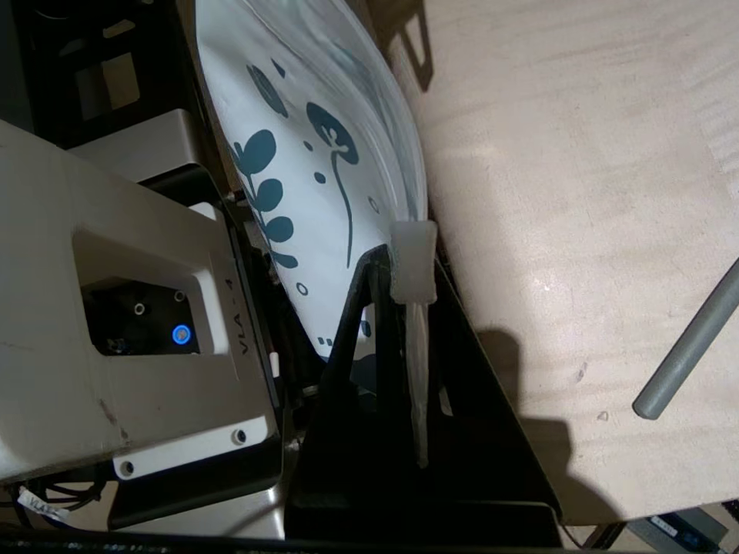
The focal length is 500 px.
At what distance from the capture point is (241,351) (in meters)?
0.363

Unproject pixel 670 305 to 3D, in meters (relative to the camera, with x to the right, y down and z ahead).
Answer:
(0.140, 0.013, 0.236)

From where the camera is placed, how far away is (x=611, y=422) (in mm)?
235

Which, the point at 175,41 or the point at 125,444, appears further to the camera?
the point at 175,41

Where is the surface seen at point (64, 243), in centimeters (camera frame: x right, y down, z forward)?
(-13.0, -1.4, 20.7)

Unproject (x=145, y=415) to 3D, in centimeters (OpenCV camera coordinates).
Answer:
(-10.4, 6.4, 22.7)

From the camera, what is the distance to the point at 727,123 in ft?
0.789

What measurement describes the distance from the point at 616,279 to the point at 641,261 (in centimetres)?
1.4

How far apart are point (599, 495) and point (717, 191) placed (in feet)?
0.501

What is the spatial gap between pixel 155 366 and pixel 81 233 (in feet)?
0.242

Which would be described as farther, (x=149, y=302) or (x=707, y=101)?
(x=149, y=302)

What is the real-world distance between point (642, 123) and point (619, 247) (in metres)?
0.063

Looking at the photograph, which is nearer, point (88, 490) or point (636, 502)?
point (636, 502)

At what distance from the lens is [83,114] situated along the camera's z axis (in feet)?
1.406

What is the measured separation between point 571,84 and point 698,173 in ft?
0.244

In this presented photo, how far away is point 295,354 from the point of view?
419 mm

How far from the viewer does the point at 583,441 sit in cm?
23.7

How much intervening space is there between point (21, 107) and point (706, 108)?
53.1 cm

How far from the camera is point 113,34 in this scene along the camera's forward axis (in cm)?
44.1

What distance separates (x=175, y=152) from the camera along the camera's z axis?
1.311 ft

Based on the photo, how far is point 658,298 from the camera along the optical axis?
0.779ft
